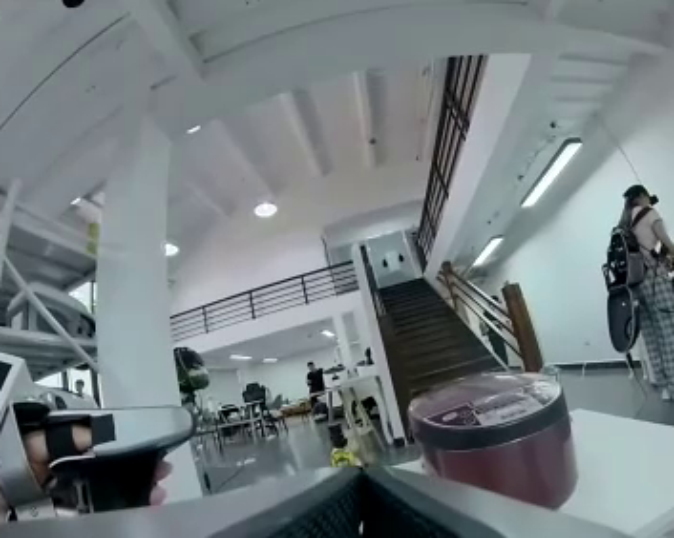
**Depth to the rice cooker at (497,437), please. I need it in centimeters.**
28.9 cm

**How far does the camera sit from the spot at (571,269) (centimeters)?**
312.0 cm

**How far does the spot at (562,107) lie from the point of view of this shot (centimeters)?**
212.9 cm

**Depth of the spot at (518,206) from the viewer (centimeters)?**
385.4 cm

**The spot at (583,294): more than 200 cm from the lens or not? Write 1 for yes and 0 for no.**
1

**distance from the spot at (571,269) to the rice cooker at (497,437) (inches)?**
159.2 in

